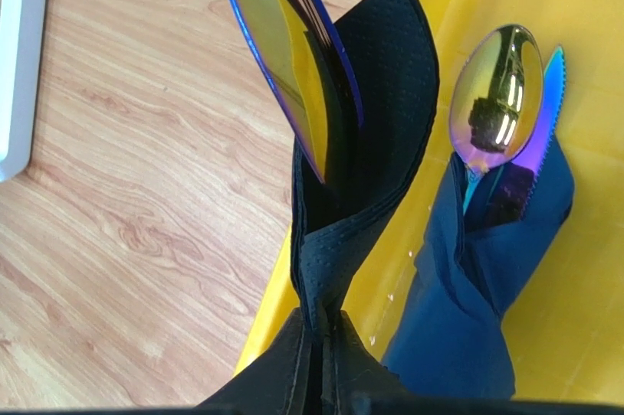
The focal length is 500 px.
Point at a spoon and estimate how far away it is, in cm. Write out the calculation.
Location: (497, 97)
Opposite edges: (474, 189), (515, 24)
Apparent span = sqrt((515 - 474)**2 + (189 - 24)**2) = 170 px
True span ~ 7.6 cm
Depth = focal length * true span / apparent span = 500 * 7.6 / 170 = 22.4 cm
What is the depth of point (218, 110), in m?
0.34
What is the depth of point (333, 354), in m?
0.11
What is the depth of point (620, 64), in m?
0.23
